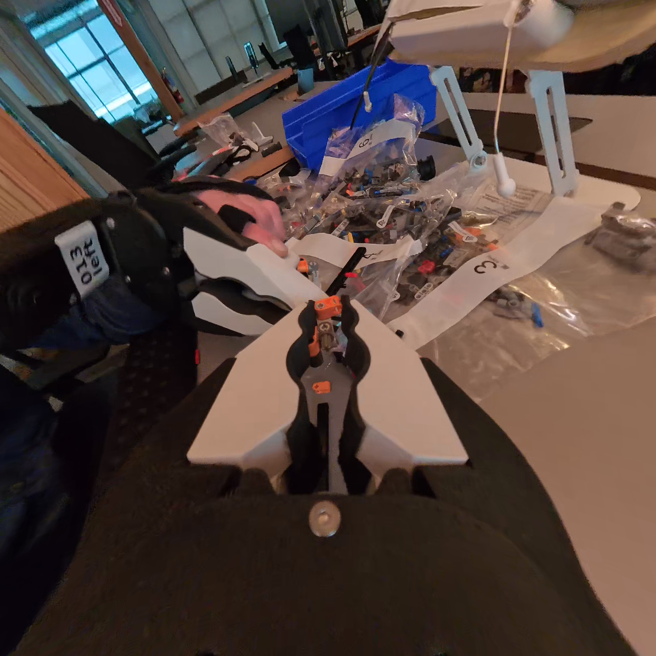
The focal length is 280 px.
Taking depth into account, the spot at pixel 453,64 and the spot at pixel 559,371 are 266 millimeters apart.
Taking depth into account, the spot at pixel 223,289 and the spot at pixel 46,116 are 1501 millimeters apart.
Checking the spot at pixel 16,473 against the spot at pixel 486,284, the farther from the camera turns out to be the spot at pixel 16,473.
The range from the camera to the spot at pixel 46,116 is 1027 millimeters.
